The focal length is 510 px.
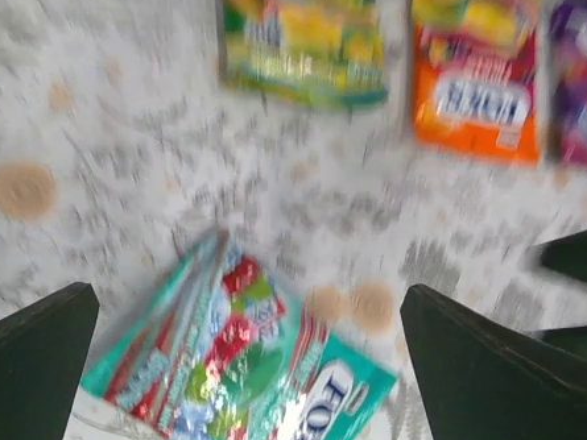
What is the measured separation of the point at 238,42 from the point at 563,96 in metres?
0.317

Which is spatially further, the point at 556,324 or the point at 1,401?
the point at 556,324

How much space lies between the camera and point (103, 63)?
0.348 meters

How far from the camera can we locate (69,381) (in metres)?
0.124

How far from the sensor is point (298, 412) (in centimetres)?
33.9

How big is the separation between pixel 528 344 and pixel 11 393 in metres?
0.100

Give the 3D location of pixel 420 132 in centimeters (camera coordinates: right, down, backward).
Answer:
(10.2, -7.1, -42.6)

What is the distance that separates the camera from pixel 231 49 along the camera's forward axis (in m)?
0.363

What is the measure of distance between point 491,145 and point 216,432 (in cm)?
32.7

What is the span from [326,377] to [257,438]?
6.2 centimetres

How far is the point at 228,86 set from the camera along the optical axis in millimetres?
381

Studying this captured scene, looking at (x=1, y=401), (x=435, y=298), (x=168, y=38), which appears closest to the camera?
(x=1, y=401)

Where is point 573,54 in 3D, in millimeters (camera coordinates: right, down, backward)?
(261, -155, -497)

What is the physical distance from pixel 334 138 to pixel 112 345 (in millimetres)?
225

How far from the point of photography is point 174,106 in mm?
363

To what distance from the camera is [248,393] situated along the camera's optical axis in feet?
1.073

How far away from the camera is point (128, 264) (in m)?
0.335

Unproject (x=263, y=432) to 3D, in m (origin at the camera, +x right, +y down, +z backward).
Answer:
(-0.020, 0.138, -0.327)

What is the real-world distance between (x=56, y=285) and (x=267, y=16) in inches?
9.21

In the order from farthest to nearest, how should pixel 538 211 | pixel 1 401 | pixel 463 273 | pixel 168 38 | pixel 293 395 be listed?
pixel 538 211 > pixel 463 273 > pixel 168 38 > pixel 293 395 > pixel 1 401

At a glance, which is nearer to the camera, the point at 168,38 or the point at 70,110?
the point at 70,110

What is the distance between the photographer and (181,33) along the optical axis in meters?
0.373

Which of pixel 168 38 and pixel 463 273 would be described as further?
pixel 463 273
